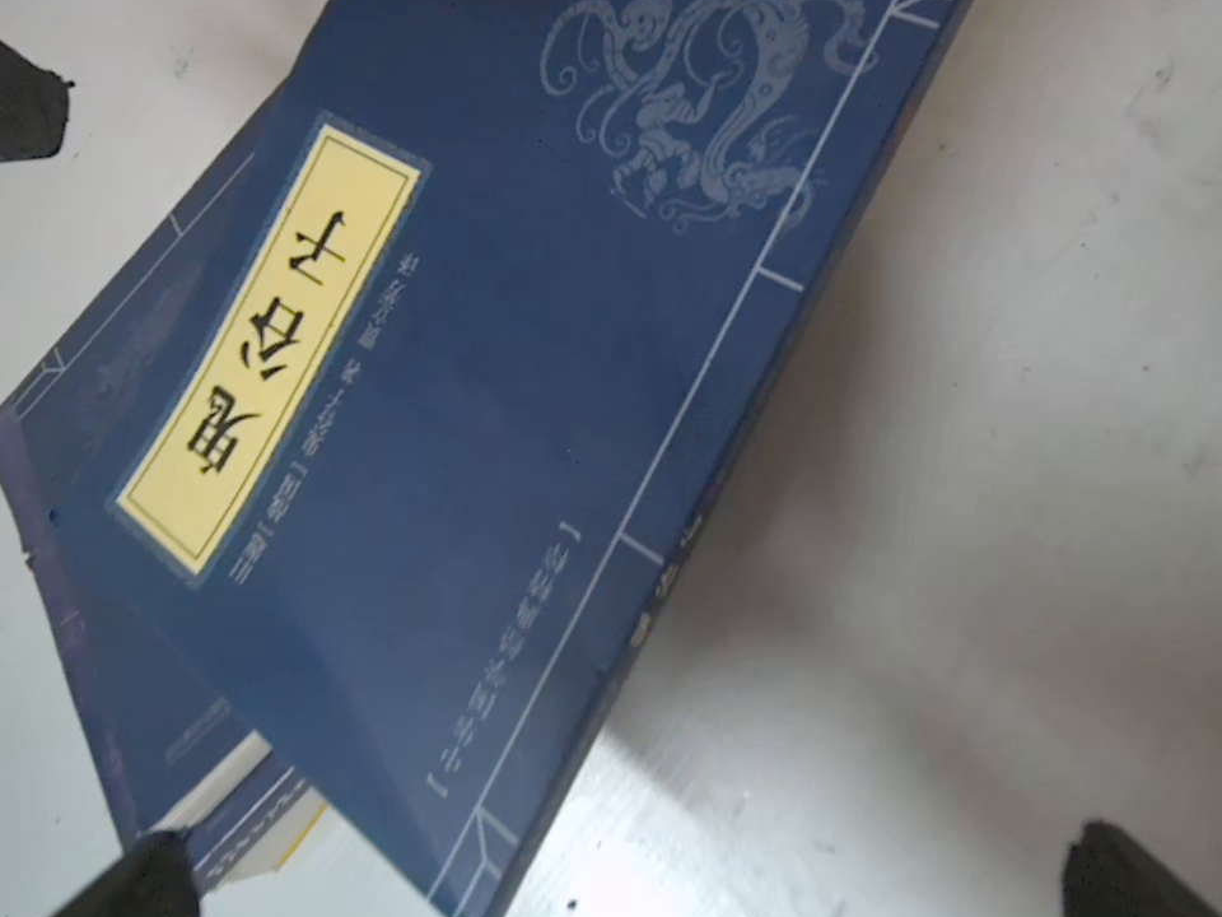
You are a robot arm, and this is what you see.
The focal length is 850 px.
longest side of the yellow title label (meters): 0.091
